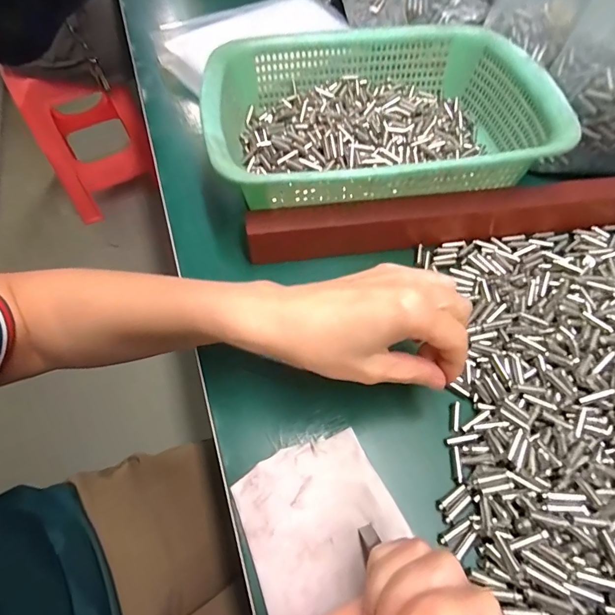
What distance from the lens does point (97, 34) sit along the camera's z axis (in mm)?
1042

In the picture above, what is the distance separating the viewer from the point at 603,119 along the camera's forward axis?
326 mm

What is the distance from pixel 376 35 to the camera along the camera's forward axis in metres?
0.400

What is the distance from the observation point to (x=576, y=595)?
194mm

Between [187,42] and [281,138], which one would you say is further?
[187,42]

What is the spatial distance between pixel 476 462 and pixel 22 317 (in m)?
0.303

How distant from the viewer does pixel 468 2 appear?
0.429 metres

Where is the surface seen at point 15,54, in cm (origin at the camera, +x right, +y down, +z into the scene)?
(-72.6, -62.9, 96.6)

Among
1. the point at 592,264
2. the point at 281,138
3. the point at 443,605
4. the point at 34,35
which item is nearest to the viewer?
the point at 443,605

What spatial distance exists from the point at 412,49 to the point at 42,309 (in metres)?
0.424

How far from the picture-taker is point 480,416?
0.255m

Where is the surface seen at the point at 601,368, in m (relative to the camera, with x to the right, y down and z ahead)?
(0.193, 0.040, 0.255)

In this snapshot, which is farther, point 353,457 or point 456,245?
point 456,245

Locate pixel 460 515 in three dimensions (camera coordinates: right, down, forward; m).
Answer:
(0.090, 0.122, 0.228)

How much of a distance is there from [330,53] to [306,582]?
0.458m

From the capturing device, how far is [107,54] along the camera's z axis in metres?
1.098

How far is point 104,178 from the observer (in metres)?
1.389

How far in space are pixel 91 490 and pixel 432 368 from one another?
1.239 feet

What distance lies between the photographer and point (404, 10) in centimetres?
43.9

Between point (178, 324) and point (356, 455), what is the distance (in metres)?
0.136

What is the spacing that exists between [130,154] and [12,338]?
1238mm

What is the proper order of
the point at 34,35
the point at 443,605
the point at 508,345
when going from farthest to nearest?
1. the point at 34,35
2. the point at 508,345
3. the point at 443,605

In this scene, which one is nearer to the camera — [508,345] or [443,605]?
[443,605]
